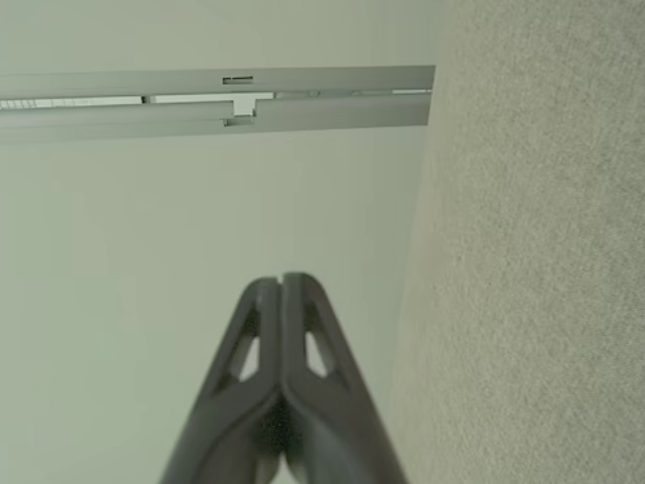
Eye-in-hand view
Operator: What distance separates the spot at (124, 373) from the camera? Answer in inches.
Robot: About 35.5 inches.
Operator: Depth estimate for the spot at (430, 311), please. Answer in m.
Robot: About 0.426 meters.
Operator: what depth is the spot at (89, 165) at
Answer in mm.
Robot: About 740 millimeters.
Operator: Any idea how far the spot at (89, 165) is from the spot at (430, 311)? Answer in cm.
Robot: About 48.0 centimeters.
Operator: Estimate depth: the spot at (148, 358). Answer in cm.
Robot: About 89.7 centimeters.
